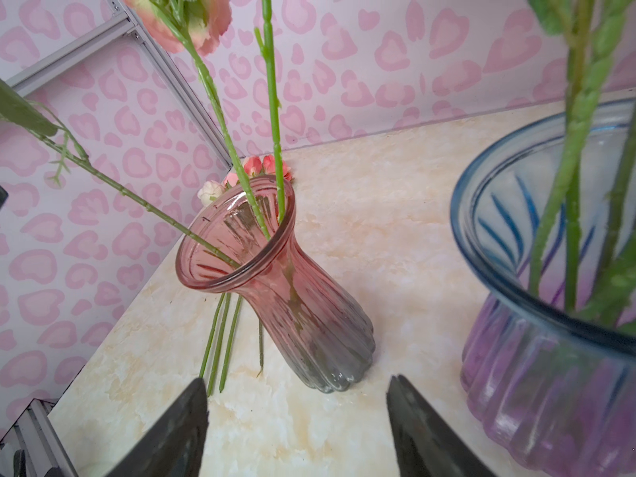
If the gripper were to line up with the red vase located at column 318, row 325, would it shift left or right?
Right.
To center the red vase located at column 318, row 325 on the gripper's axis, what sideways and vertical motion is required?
Right: 21 mm / down: 81 mm.
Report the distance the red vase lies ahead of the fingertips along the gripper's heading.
116 mm.
